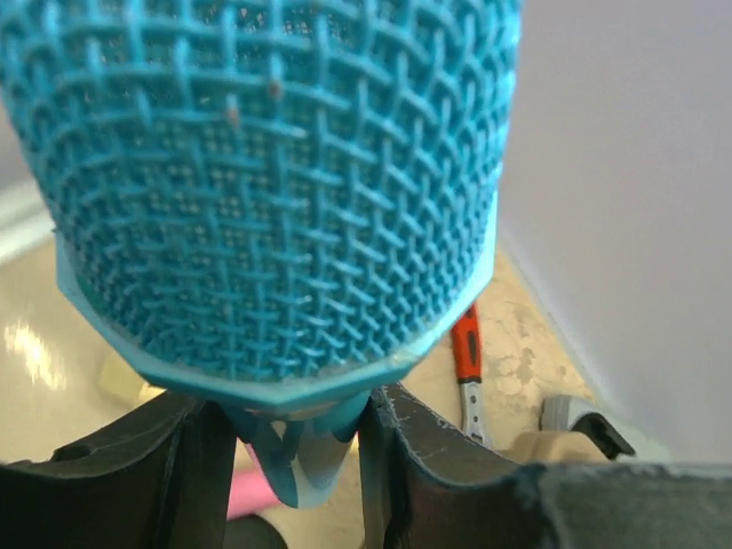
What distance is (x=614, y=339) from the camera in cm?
65.7

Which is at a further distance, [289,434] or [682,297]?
[682,297]

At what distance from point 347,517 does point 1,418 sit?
29.8 centimetres

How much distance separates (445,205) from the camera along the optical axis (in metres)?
0.07

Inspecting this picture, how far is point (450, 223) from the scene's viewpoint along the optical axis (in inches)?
2.68

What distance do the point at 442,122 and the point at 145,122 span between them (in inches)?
1.27

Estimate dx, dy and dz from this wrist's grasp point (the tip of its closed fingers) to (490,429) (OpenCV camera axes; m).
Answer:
(0.161, 0.152, 0.426)

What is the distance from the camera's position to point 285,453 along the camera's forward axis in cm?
10.8

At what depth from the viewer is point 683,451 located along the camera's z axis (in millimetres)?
676

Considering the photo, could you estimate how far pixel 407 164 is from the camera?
0.191 ft

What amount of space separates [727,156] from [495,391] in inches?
12.96

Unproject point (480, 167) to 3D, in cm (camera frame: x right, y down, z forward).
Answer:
(1.5, -1.4, 6.7)

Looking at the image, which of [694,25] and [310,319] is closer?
[310,319]

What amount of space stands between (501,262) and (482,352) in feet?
0.43

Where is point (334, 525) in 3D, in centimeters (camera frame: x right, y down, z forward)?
(-2.9, 22.8, 44.2)

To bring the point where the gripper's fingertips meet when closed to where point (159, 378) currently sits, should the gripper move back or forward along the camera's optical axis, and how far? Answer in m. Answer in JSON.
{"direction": "back", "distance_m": 0.074}

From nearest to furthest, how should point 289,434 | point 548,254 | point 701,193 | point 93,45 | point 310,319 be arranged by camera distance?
point 93,45 < point 310,319 < point 289,434 < point 701,193 < point 548,254

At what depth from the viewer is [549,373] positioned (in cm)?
65.9

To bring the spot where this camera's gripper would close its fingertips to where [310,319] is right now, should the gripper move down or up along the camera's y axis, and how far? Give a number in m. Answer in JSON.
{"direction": "up", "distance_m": 0.020}

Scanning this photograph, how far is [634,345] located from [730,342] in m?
0.10

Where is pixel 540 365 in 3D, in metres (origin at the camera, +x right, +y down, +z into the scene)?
(0.223, 0.118, 0.652)

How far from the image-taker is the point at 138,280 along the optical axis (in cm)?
6.1

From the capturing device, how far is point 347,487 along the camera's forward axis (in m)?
0.46

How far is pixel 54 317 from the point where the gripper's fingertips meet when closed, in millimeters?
311

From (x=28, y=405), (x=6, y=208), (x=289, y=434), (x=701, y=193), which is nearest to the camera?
(x=289, y=434)

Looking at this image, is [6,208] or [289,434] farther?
[6,208]

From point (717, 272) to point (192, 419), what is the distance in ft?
1.97
